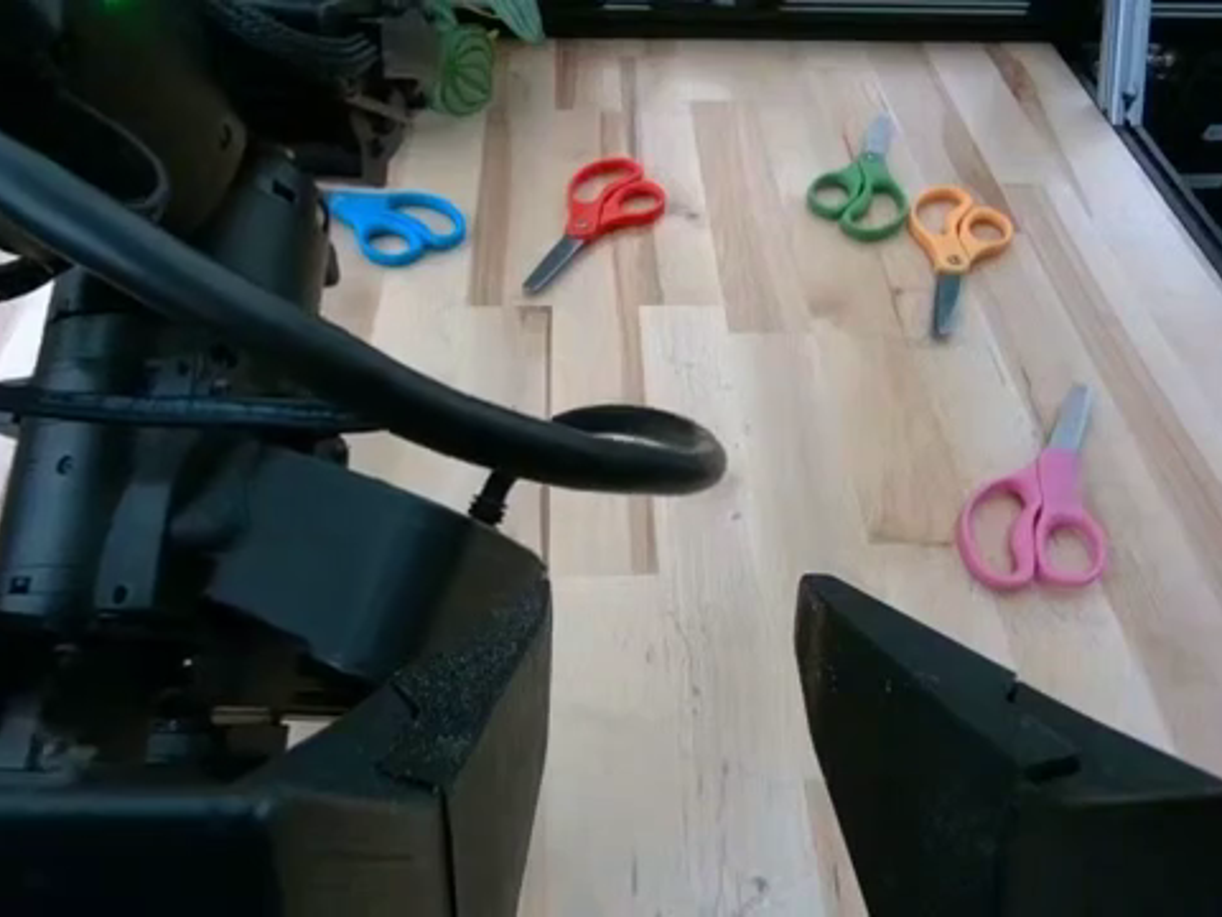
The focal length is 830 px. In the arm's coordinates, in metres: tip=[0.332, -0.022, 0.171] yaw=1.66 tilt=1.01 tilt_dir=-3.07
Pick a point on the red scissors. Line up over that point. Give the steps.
Red scissors: pixel (630, 205)
Where the gripper would land: (623, 888)
Error right in the image ≈ 0.010 m
Error up in the image ≈ 0.352 m
Image right, in the arm's axes = (cos(yaw), sin(yaw)) = (cos(1.66), sin(1.66)) = (-0.089, 0.996)
Image up, in the arm's axes = (-sin(yaw), cos(yaw)) = (-0.996, -0.089)
Move = error right · image right + error up · image up = 0.010 · (-0.089, 0.996) + 0.352 · (-0.996, -0.089) = (-0.351, -0.021) m
New position = tip + move = (0.332, -0.022) + (-0.351, -0.021) = (-0.019, -0.043) m
Distance to move = √((-0.351)² + (-0.021)²) = 0.352 m
Already lined up (within 0.02 m)? 0.352 ≥ 0.02, so no
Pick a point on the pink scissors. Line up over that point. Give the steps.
Pink scissors: pixel (1042, 482)
Where the gripper would land: (623, 888)
Error right in the image ≈ 0.182 m
Error up in the image ≈ 0.155 m
Image right, in the arm's axes = (cos(yaw), sin(yaw)) = (cos(1.66), sin(1.66)) = (-0.089, 0.996)
Image up, in the arm's axes = (-sin(yaw), cos(yaw)) = (-0.996, -0.089)
Move = error right · image right + error up · image up = 0.182 · (-0.089, 0.996) + 0.155 · (-0.996, -0.089) = (-0.171, 0.167) m
New position = tip + move = (0.332, -0.022) + (-0.171, 0.167) = (0.161, 0.145) m
Distance to move = √((-0.171)² + 0.167²) = 0.239 m
Already lined up (within 0.02 m)? 0.239 ≥ 0.02, so no
